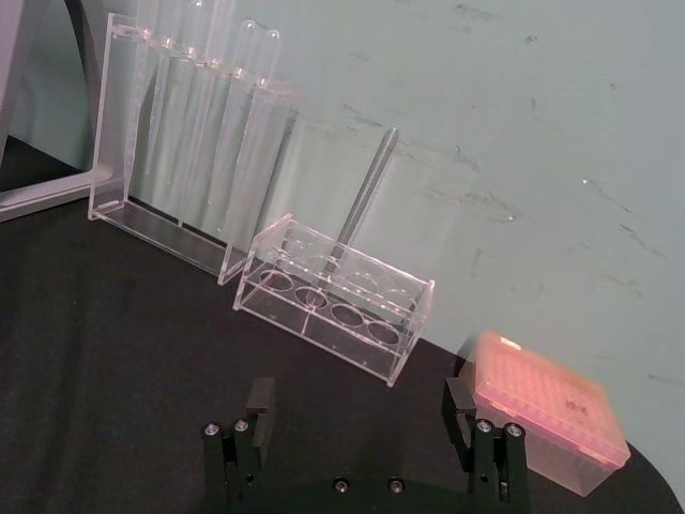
**Question:** Determine whether the spot at [196, 161] is located at a distance greater than 10 inches from the camera. Reply YES or NO.
**Answer:** YES

**Question:** Camera-to-spot at [615, 289] range in inches? Round it.
**Answer:** 14

**Question:** Straight-line distance, the spot at [164, 108] to the spot at [406, 95] in inches? Round it.
**Answer:** 10

**Question:** Checking: how far is the spot at [454, 186] from my camera right now in inches? Round it.
**Answer:** 15

**Question:** how far away is the spot at [406, 95] from the camera in this shot
Give it in inches. Round it.
**Answer:** 14

